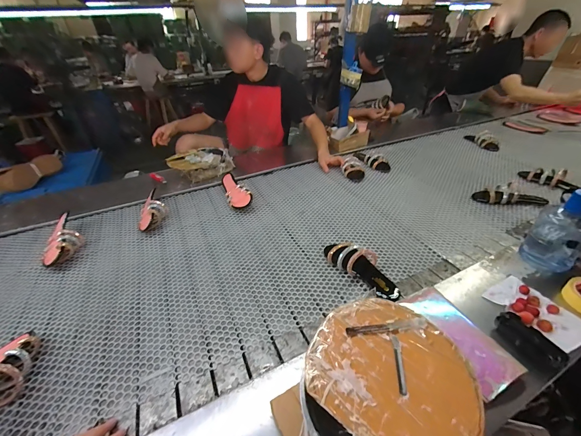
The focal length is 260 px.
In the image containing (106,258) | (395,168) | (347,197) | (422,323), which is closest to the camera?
(422,323)

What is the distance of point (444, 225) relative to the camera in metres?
0.86

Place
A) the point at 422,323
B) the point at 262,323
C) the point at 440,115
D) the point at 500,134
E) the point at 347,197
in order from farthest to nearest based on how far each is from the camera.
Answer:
the point at 440,115
the point at 500,134
the point at 347,197
the point at 262,323
the point at 422,323

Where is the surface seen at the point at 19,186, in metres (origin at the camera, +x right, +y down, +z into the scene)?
(-1.168, -0.135, 1.127)

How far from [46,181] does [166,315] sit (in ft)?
3.17

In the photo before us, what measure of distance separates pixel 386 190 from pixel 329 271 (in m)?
0.50

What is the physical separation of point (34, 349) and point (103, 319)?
123 mm

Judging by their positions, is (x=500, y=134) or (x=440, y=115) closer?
(x=500, y=134)

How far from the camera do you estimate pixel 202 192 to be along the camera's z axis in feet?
3.65

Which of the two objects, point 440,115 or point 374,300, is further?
point 440,115

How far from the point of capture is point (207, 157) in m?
1.13

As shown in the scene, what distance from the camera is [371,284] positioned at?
0.67 metres

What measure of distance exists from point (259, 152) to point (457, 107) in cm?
150.3

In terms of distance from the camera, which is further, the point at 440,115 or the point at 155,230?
the point at 440,115

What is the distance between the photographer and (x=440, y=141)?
1.48 meters

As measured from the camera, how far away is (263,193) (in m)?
1.06

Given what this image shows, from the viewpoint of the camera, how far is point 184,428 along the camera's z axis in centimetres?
41.8

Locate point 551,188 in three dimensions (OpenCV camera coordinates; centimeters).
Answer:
(101.2, -11.3, 101.1)

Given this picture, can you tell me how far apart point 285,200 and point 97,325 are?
66.9 centimetres

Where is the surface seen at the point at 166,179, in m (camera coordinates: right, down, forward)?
(-0.565, -0.175, 1.189)

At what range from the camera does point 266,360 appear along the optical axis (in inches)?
20.75

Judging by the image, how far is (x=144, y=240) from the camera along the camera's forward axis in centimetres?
85.4

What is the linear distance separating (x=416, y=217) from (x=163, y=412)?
0.86m
